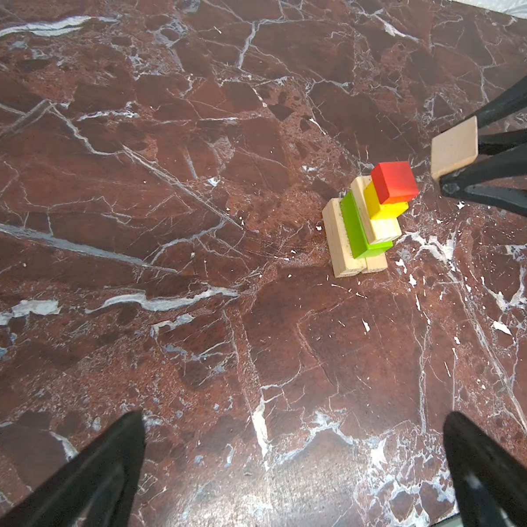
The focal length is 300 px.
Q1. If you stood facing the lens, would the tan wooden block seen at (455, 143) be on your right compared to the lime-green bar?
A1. No.

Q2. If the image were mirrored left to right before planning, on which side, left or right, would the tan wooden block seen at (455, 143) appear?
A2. Left.

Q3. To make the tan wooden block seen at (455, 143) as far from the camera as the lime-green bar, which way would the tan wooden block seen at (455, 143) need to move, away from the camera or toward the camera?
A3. Away from the camera.

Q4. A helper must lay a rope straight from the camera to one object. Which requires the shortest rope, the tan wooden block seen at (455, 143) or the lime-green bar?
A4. The tan wooden block.

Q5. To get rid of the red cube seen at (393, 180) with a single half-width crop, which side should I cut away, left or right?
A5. Right.

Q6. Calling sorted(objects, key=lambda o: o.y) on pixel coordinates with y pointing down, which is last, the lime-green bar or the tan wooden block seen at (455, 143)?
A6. The lime-green bar.

